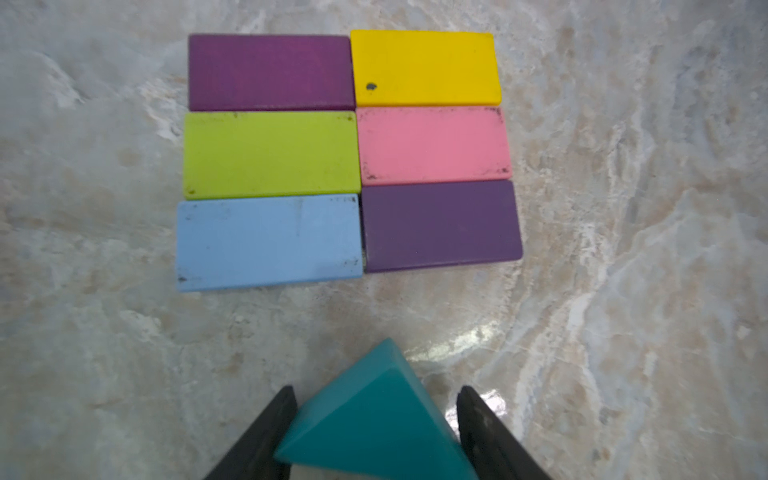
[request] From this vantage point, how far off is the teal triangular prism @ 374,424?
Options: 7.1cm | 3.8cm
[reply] 7.1cm
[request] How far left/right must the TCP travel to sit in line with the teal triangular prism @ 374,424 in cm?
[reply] left by 0.1cm
